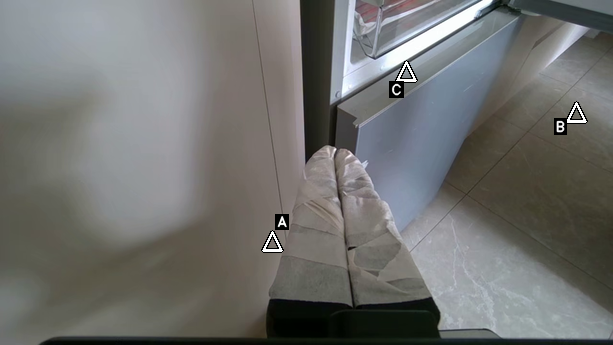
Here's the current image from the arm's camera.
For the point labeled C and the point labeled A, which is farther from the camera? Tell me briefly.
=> Looks like the point labeled A.
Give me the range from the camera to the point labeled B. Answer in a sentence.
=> It's roughly 1.628 m from the lens.
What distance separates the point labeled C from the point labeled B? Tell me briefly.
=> ~1.642 m
